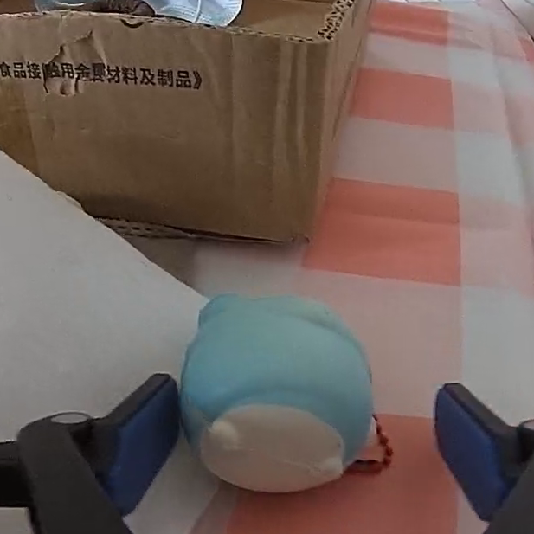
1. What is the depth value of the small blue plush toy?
13.1 cm
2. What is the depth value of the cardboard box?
19.1 cm
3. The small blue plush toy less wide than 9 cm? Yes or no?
yes
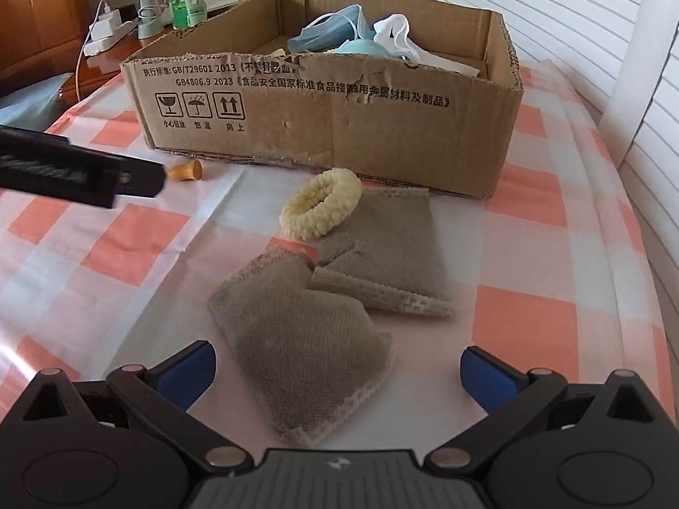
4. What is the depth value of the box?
20.5 cm
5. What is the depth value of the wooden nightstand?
56.5 cm
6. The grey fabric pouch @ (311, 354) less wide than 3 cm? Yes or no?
no
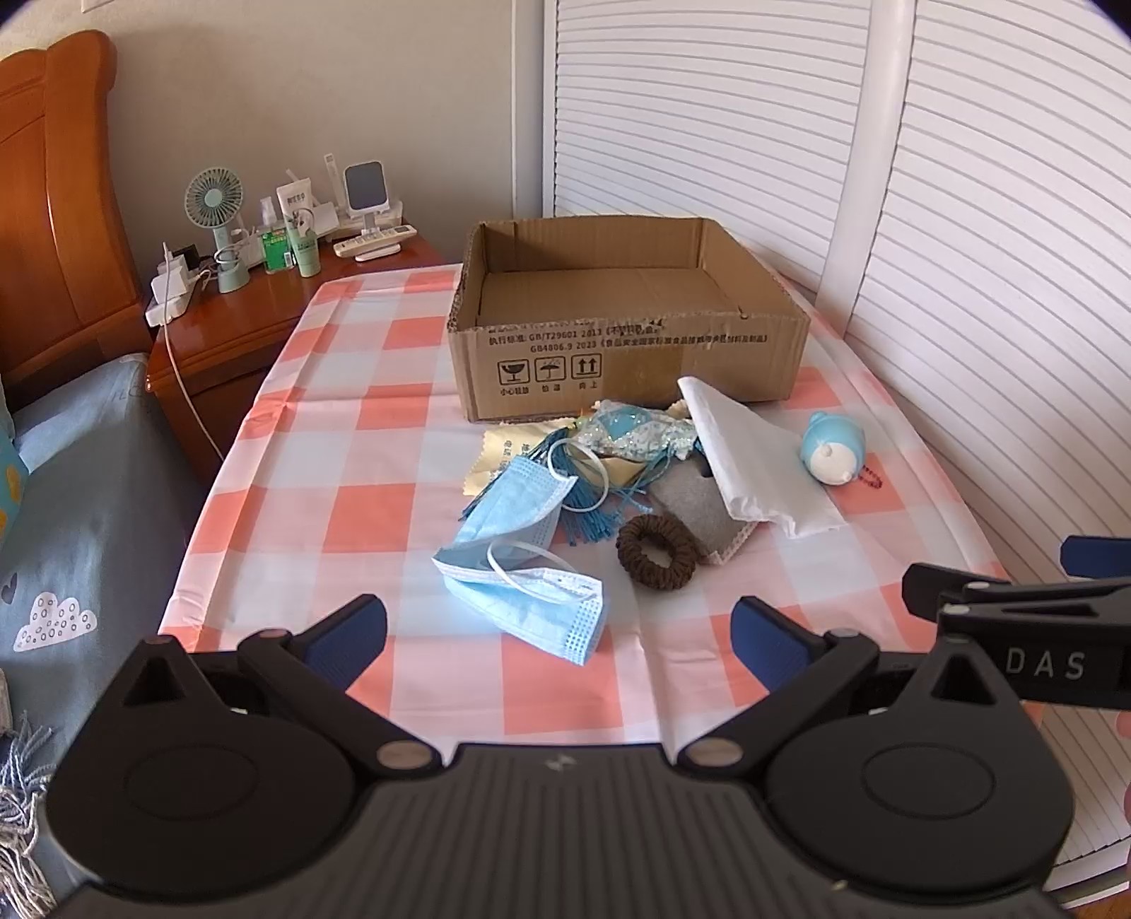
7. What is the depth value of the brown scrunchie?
28.9 cm
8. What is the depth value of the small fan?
61.2 cm
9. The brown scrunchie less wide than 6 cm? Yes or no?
yes
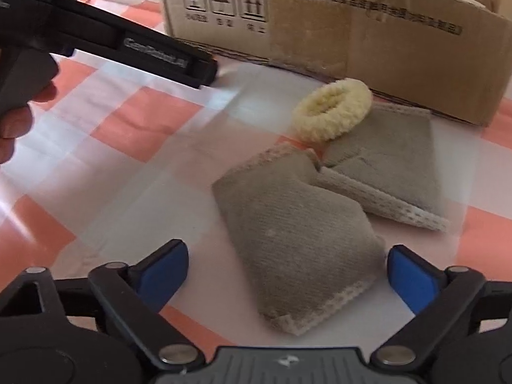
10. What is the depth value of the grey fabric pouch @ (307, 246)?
14.5 cm
